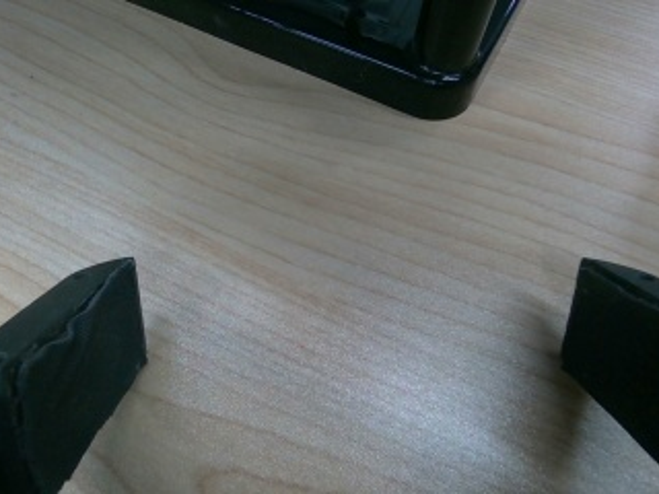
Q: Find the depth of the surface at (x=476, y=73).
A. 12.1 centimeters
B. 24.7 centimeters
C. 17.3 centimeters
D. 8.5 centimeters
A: A
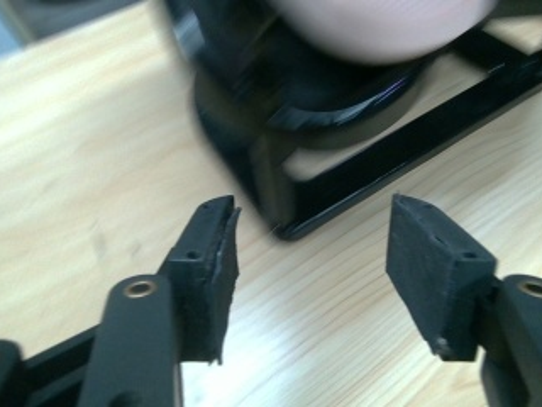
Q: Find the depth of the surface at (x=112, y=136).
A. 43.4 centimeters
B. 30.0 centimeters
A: B
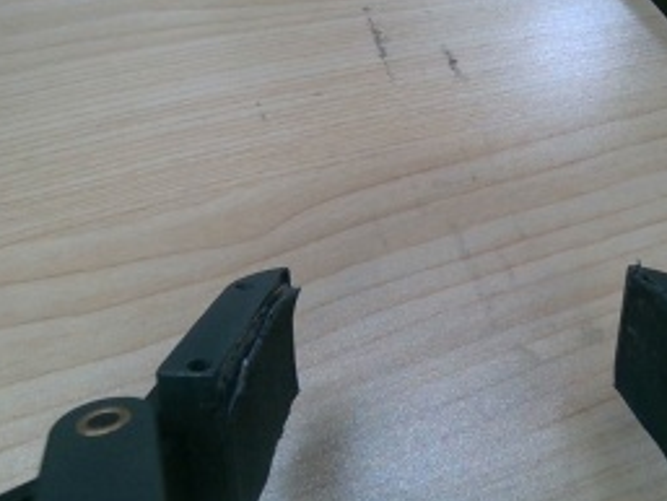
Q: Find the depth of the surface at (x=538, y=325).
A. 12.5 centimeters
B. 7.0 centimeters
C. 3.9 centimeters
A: A
